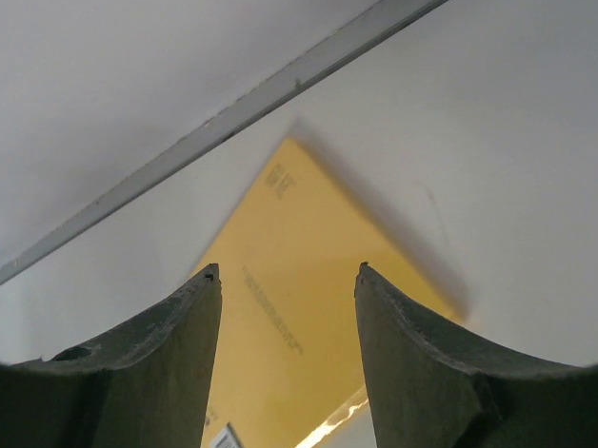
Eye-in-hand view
Q: Is it the case that the surface at (556,233) is closer to the camera than the surface at (307,282)?
1) No 2) Yes
A: 2
Q: Is it the case that the surface at (340,394) is closer to the camera than the surface at (29,211)?
1) Yes 2) No
A: 1
Q: Camera-to-surface at (447,47) range?
1) 14.5 centimetres 2) 9.9 centimetres 3) 21.2 centimetres 4) 31.2 centimetres
A: 3
Q: Next, the distance between the surface at (307,282) and the surface at (29,211).
1) 23.2 centimetres 2) 35.6 centimetres 3) 54.8 centimetres
A: 2
Q: For this image, determine the depth of the surface at (460,262).
1) 5.3 centimetres 2) 40.3 centimetres 3) 10.5 centimetres 4) 20.6 centimetres
A: 4
Q: What's the camera's distance to the surface at (361,401)?
1) 35.4 centimetres 2) 22.0 centimetres
A: 2
